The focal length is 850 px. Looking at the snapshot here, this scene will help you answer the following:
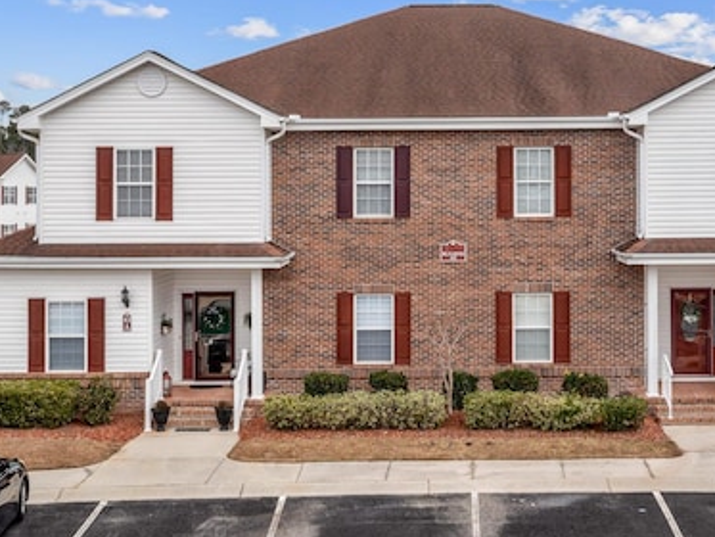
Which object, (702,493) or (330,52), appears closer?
(702,493)

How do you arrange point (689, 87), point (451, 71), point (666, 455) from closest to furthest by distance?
point (666, 455) < point (689, 87) < point (451, 71)

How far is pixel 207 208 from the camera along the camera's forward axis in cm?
2100

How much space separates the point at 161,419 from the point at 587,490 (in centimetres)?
981

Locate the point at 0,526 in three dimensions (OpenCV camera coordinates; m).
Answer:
(-5.05, 3.68, 12.75)

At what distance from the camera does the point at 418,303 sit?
21.0 meters

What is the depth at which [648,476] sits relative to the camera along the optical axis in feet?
48.2

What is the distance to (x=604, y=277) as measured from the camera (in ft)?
67.2

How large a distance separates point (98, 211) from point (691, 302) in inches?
583

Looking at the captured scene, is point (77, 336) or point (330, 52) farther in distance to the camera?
point (330, 52)

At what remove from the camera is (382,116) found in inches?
836

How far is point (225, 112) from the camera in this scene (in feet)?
68.4

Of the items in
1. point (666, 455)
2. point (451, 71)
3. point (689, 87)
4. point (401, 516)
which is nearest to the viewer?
point (401, 516)

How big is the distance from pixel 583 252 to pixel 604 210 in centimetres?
117

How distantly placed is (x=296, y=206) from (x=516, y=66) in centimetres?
743

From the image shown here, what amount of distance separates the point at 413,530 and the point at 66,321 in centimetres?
1147

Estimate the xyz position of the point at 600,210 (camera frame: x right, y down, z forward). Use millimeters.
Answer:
(5998, -1448, 20572)

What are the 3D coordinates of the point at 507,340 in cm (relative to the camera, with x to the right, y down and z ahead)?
(367, 176, 2068)

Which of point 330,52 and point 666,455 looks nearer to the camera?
point 666,455

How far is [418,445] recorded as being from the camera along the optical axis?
17.1 metres

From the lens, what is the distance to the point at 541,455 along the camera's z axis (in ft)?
53.1

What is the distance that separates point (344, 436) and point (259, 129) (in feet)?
25.1

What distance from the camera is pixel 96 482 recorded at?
15.6 m
